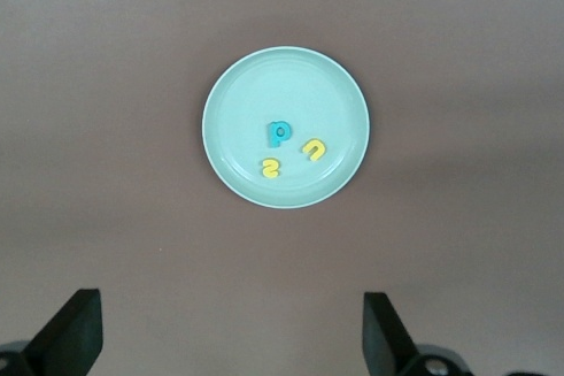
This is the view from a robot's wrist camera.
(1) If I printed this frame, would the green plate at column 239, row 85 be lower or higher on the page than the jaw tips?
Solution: Higher.
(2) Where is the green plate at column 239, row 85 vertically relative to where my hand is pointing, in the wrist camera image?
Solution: Up 8.1 cm.
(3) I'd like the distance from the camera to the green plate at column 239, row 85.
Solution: 53.4 cm.
